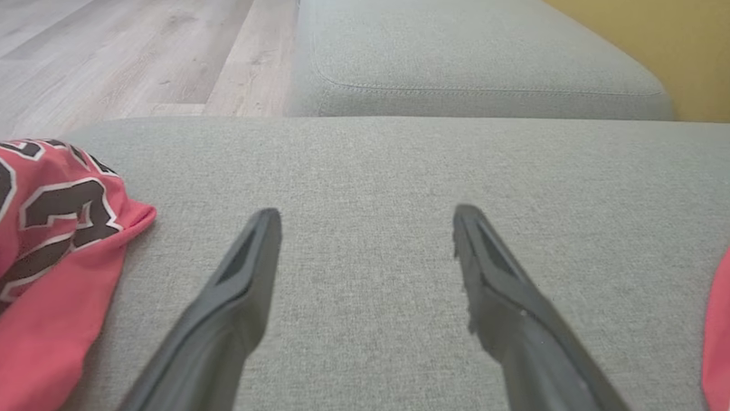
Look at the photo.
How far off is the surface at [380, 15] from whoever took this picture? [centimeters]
Around 72.7 centimeters.

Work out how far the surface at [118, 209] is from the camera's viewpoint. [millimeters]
It's 261 millimeters away.

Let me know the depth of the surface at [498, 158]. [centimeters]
That's 35.7 centimeters.

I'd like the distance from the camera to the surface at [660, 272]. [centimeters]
25.8 centimeters.

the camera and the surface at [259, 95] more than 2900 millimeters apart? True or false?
false

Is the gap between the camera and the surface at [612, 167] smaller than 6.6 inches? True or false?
false

